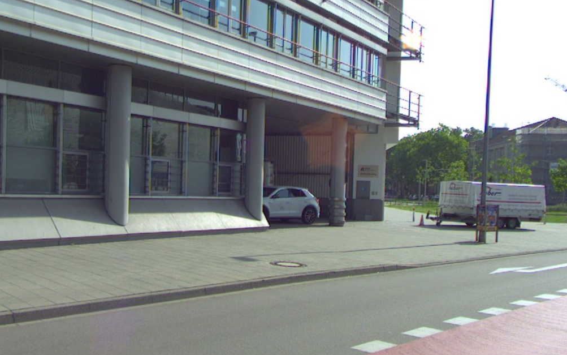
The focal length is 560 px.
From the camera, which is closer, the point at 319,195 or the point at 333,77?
the point at 333,77

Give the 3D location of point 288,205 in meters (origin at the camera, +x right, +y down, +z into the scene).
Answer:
(0.15, 1.12, 23.41)

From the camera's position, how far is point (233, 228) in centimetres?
1735

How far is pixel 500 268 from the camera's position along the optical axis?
13143mm

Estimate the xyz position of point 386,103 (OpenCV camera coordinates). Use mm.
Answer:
(5101, -3575, 30026)

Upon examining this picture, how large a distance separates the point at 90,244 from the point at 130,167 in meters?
2.54

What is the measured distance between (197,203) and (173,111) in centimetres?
278

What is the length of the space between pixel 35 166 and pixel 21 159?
398 millimetres

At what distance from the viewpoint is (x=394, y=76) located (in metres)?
30.1

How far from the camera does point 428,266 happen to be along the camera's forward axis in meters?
12.9

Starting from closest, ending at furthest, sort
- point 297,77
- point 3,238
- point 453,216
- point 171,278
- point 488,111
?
1. point 171,278
2. point 3,238
3. point 297,77
4. point 488,111
5. point 453,216

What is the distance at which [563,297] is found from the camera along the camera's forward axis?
930cm

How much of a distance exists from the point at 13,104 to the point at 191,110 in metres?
5.94

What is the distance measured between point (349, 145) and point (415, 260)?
1072cm

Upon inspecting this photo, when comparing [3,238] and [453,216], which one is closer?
[3,238]

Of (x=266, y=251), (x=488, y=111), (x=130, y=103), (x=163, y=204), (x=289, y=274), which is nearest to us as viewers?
(x=289, y=274)

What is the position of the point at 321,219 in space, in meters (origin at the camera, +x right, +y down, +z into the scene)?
(1.65, 1.87, 26.35)

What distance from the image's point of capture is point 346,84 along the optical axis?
2262 cm

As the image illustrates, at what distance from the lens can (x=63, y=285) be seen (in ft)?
24.7

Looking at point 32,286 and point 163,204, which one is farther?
point 163,204

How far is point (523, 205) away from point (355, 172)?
762cm

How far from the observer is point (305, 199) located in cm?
2402

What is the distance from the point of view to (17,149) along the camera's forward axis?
476 inches
